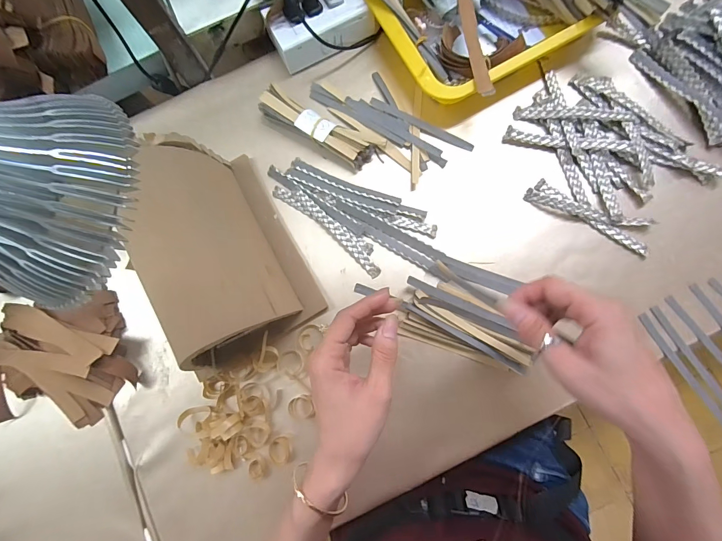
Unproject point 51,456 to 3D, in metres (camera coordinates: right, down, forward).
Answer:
(-0.336, 0.202, 0.372)

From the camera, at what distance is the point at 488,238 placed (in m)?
0.38

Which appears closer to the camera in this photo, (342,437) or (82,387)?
(342,437)

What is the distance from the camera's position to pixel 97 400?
1.221 feet

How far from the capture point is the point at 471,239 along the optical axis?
38.4cm

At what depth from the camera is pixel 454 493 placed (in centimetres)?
35.3

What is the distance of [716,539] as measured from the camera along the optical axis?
0.698 ft

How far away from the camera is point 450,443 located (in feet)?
1.16

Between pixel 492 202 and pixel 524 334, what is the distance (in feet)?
0.62

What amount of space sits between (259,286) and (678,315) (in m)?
0.42

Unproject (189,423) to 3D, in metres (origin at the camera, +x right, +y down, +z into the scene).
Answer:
(-0.184, 0.164, 0.367)

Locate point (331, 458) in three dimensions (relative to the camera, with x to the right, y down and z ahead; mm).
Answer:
(-21, 136, 248)

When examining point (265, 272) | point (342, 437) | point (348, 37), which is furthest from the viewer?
point (348, 37)

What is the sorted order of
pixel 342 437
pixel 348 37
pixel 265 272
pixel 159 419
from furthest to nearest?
pixel 348 37 → pixel 159 419 → pixel 265 272 → pixel 342 437

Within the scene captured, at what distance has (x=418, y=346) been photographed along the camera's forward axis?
1.194 feet

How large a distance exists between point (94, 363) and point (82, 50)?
1.082 feet

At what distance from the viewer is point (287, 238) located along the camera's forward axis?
38.4 cm

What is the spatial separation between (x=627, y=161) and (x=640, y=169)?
16mm

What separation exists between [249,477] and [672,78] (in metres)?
0.64

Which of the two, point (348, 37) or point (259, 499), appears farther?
point (348, 37)

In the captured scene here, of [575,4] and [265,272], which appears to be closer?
[265,272]

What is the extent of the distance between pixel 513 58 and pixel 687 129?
21.0 centimetres

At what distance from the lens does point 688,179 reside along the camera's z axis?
0.37 m
